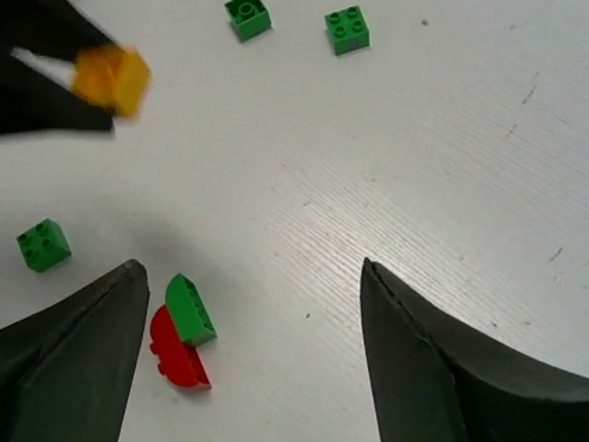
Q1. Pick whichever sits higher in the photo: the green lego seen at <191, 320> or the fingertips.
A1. In the photo, the fingertips appear higher than the green lego seen at <191, 320>.

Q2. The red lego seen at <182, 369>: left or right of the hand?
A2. The answer is left.

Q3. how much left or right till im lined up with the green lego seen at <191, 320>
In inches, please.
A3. Best guess: 2.2 in to the left.

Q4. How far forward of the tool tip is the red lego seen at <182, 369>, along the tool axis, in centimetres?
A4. Estimated 7.3 cm.

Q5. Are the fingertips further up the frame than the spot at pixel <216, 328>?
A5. Yes.

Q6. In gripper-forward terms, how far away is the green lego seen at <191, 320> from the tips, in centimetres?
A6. Roughly 10.4 cm.

